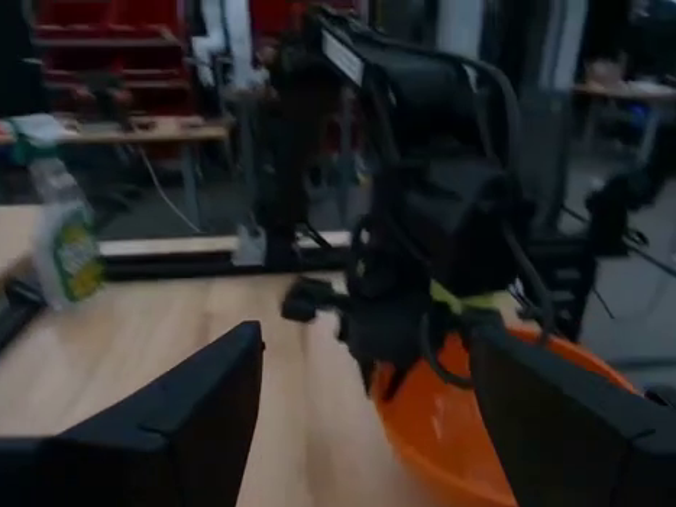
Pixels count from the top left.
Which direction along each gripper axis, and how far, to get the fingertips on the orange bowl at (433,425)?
right by 8.4 cm, then down by 24.3 cm, then forward by 27.4 cm

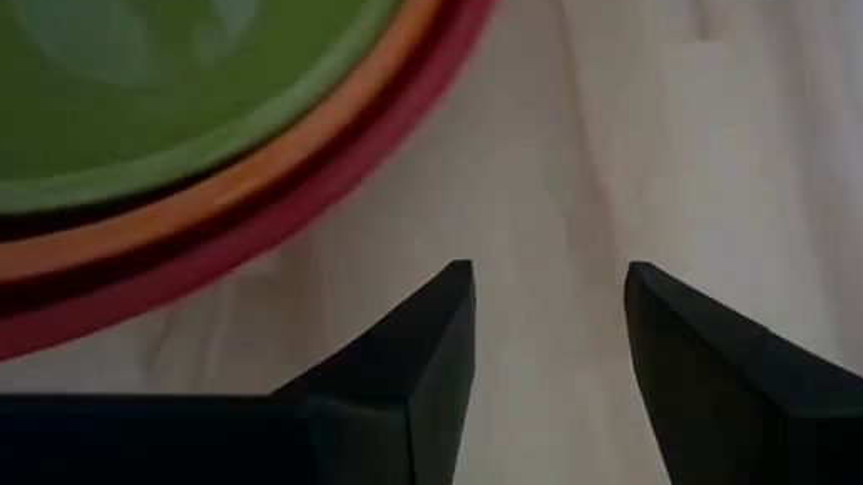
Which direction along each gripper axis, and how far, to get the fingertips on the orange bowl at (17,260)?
left by 10.5 cm, then up by 0.5 cm, then back by 0.3 cm

